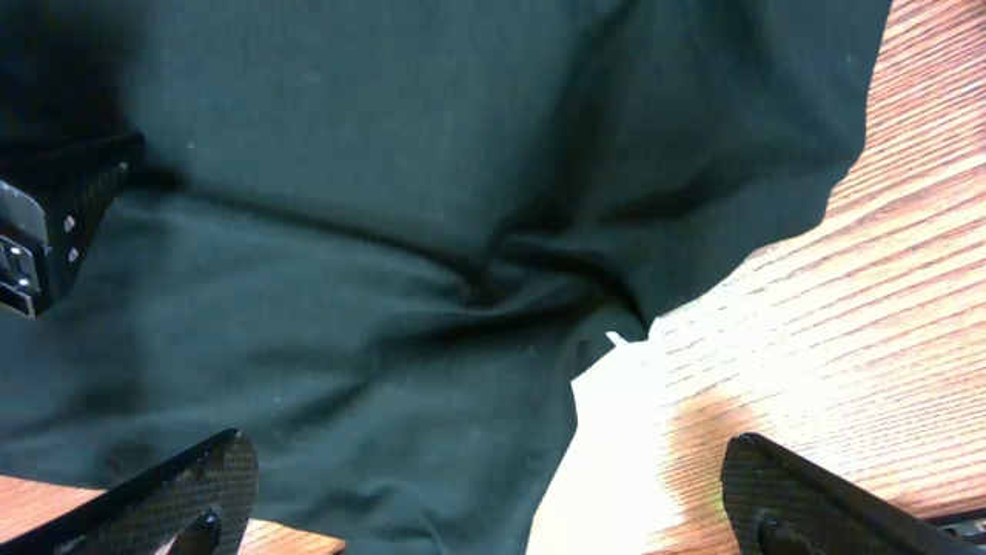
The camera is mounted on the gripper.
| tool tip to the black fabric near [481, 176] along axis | 0.155 metres. |
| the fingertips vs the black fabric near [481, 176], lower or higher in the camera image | Lower. |
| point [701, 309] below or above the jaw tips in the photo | Above. |
